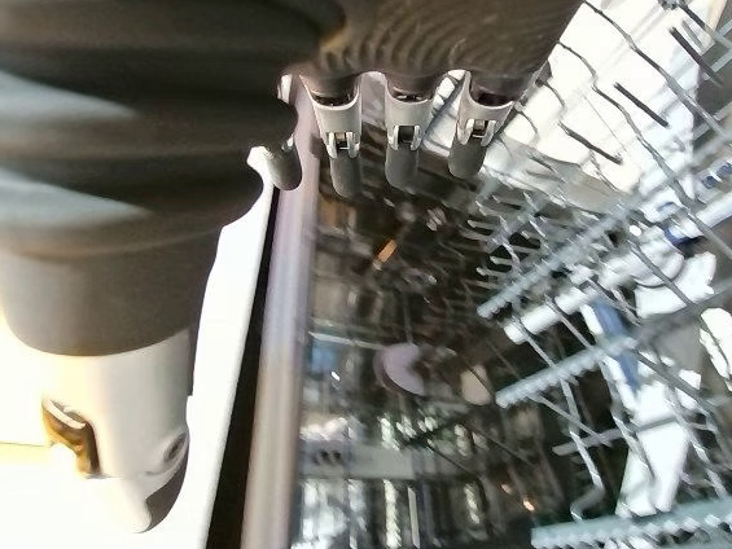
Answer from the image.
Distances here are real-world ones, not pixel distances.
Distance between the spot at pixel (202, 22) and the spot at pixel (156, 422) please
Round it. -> About 0.06 m.
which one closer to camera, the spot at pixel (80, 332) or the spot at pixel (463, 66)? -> The spot at pixel (80, 332) is closer to the camera.
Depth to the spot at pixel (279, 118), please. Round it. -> Maybe 0.06 m.
